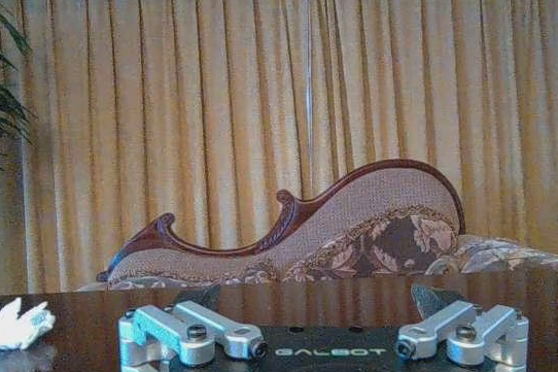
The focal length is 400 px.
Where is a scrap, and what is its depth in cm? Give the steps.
Position in the image: (19, 325)
Opposite edges: (5, 306), (33, 342)
Size in pixels = sqrt((33 - 5)^2 + (342 - 306)^2) = 46 px
True size: about 5.1 cm
Depth = focal length * true size / size in pixels = 400 * 5.1 / 46 = 44.3 cm
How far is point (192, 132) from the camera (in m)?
2.379
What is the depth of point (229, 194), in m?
2.389
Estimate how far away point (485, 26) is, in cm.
235.7
